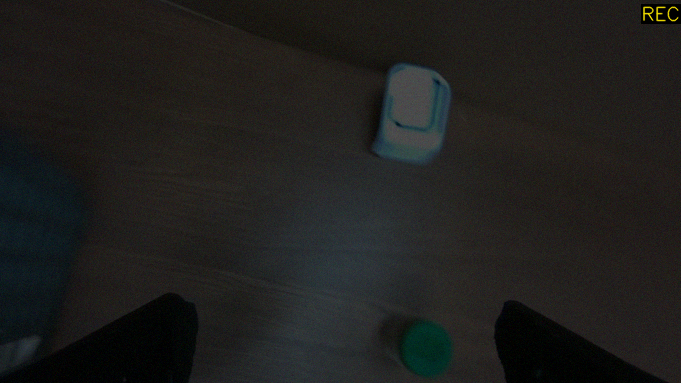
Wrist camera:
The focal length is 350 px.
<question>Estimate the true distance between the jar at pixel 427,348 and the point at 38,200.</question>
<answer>17.5 inches</answer>
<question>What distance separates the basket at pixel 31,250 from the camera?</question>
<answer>13.0 inches</answer>
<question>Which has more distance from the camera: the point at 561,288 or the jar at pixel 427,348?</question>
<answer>the point at 561,288</answer>
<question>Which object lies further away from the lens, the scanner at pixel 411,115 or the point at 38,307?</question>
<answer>the scanner at pixel 411,115</answer>
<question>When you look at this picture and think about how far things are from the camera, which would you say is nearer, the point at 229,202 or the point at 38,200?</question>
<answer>the point at 38,200</answer>
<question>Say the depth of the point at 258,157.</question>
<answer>20.6 inches</answer>
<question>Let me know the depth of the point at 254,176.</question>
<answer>20.2 inches</answer>
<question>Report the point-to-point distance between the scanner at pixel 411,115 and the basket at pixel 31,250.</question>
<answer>18.6 inches</answer>
